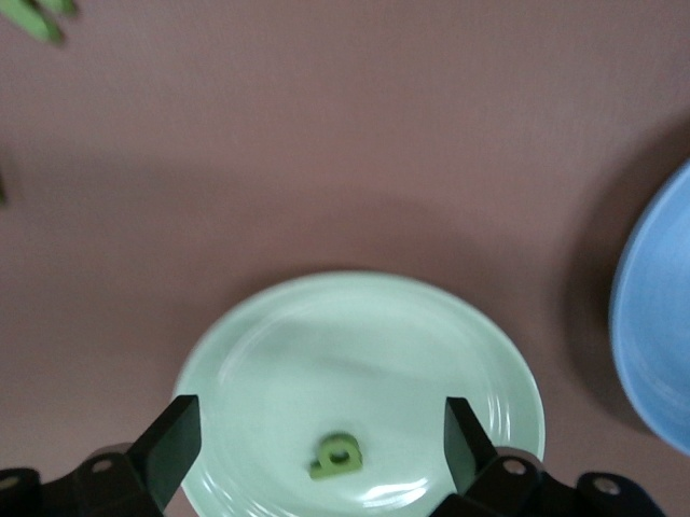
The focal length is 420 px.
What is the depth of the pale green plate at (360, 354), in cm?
21.7
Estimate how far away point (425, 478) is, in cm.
25.1
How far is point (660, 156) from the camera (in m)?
0.20
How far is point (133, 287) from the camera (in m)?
0.23
